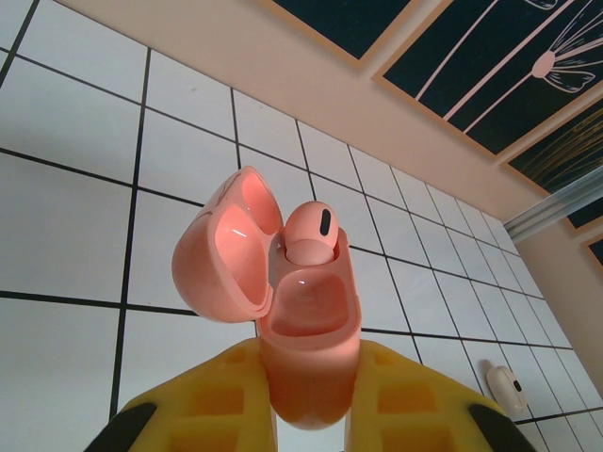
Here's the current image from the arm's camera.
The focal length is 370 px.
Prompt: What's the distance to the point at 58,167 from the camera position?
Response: Estimated at 26.2 cm.

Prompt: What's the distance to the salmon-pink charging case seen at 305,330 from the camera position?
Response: Estimated at 7.9 cm.

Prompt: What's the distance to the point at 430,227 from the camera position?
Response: Estimated at 59.3 cm.

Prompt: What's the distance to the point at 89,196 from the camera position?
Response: Estimated at 26.4 cm.

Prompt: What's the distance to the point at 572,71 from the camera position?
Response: Estimated at 53.2 cm.

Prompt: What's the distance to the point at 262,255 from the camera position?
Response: Estimated at 8.8 cm.

